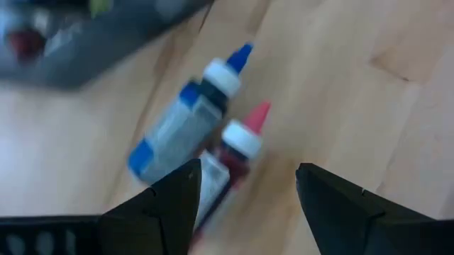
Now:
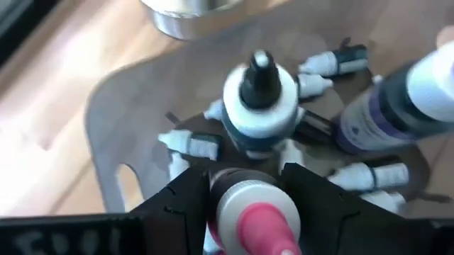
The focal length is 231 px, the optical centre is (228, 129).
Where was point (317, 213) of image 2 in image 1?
on the gripper
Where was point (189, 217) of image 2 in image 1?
on the gripper
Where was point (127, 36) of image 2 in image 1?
out of view
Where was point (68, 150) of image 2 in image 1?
out of view
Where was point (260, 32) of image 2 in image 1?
out of view
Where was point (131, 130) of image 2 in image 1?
out of view
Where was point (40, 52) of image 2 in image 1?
out of view
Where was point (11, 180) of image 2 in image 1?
out of view
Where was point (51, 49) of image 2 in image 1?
out of view
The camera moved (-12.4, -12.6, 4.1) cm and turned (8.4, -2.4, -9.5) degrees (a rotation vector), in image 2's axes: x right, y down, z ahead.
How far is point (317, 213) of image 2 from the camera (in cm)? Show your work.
Same point in image 1: it moves with the camera, so can't triangulate
Depth by eye ≈ 7.6 cm
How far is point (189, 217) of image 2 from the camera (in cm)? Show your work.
Same point in image 1: it moves with the camera, so can't triangulate
Depth by eye ≈ 6.8 cm
